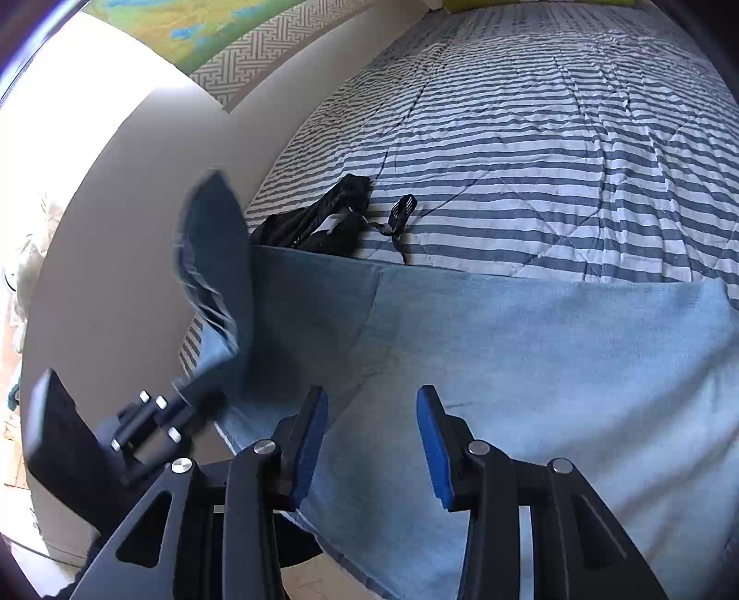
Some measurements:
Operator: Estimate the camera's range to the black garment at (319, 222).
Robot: about 13.7 inches
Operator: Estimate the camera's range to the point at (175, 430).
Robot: about 7.7 inches
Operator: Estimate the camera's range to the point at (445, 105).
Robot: about 12.9 inches
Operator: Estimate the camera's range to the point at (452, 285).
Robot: about 8.5 inches
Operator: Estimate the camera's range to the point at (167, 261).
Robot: about 21.4 inches
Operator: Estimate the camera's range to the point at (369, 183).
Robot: about 13.8 inches
